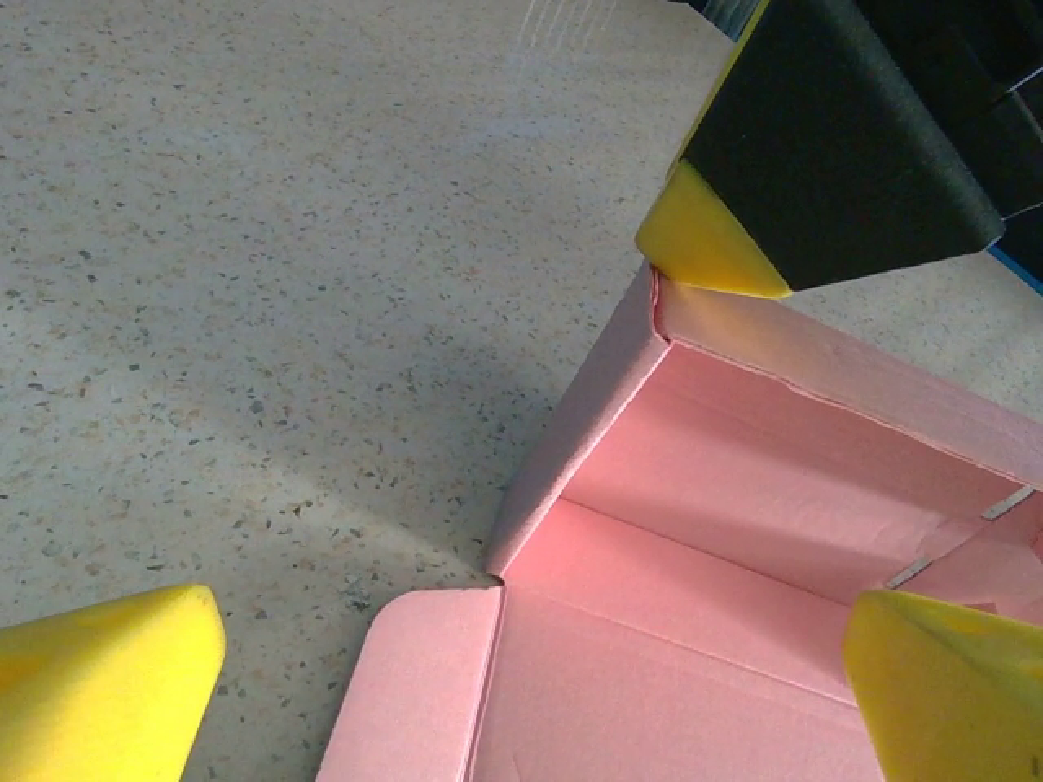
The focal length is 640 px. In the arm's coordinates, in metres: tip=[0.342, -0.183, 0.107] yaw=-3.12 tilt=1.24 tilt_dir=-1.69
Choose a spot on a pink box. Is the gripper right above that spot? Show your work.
Pink box: at (740, 468)
Going straight down, the gripper lands at: (390, 761)
Error right in the picture ≈ 0.090 m
Error up in the picture ≈ 0.082 m
Picture right, in the arm's axes = (cos(yaw), sin(yaw)) = (cos(-3.12), sin(-3.12)) = (-1.000, -0.022)
Picture up, in the arm's axes = (-sin(yaw), cos(yaw)) = (0.022, -1.000)
Move = error right * picture right + error up * picture up = 0.090 * (-1.000, -0.022) + 0.082 * (0.022, -1.000) = (-0.088, -0.084) m
Goal = tip + move = (0.342, -0.183) + (-0.088, -0.084) = (0.254, -0.267) m
Length of the move = sqrt((-0.088)^2 + (-0.084)^2) = 0.122 m
Lined up (within 0.02 m)? 0.122 >= 0.02, so no
